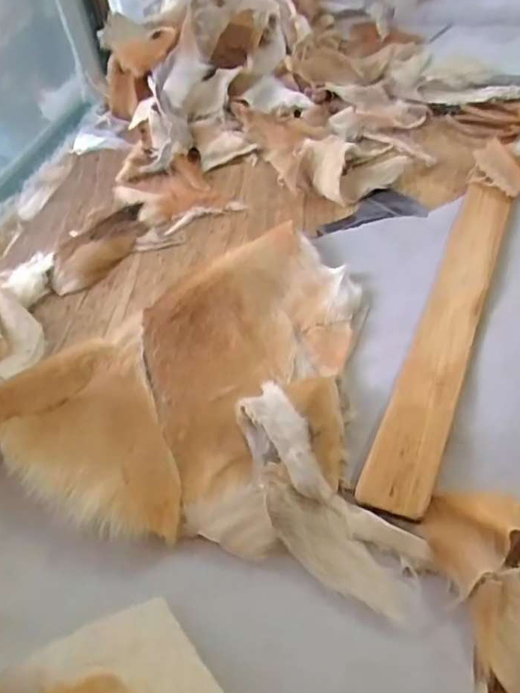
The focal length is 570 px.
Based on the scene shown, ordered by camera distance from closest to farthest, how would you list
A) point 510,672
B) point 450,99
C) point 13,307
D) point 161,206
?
point 510,672 → point 13,307 → point 161,206 → point 450,99

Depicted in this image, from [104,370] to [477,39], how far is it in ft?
2.498

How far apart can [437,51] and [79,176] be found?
549 millimetres

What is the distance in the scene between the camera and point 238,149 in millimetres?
778

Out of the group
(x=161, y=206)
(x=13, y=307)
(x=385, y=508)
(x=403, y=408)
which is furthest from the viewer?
(x=161, y=206)

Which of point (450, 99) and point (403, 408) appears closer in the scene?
point (403, 408)

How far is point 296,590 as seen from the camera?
0.391m

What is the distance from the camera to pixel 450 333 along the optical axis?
523 mm

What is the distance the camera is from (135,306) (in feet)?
2.020

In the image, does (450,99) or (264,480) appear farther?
(450,99)

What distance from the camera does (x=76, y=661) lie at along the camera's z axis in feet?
1.133

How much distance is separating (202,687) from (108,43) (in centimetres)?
85.4

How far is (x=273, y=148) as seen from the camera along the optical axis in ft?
2.517

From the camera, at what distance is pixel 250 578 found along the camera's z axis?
396 millimetres

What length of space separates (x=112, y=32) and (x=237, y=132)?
282mm

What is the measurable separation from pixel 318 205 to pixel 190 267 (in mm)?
181

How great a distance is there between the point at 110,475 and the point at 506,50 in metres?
0.841

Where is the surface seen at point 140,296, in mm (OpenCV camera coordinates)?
(-131, -55, 631)

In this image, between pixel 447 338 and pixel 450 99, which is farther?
pixel 450 99

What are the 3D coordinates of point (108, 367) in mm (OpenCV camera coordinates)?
(-136, 19, 512)

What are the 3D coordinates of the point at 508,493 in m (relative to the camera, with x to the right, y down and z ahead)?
(0.187, 0.111, 0.431)

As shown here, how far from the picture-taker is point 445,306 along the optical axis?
0.543 m

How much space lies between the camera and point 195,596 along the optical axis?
392 mm
